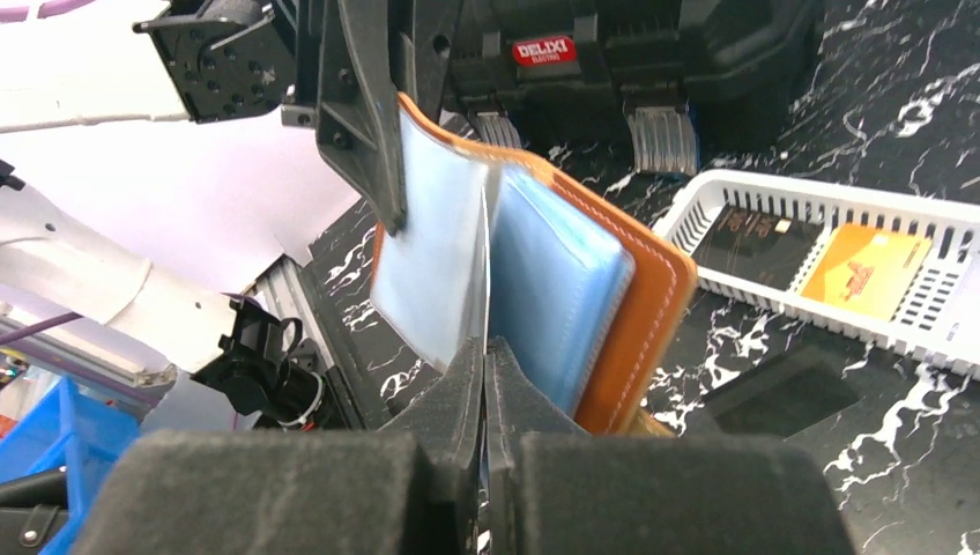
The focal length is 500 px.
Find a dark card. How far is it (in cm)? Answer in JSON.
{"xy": [757, 245], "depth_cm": 41.4}
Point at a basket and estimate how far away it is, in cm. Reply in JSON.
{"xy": [787, 197], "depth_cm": 40.2}
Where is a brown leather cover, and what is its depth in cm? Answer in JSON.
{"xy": [665, 278], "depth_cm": 12.3}
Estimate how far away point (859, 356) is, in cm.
33.8
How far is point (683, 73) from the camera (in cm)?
42.3
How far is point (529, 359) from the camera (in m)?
0.14
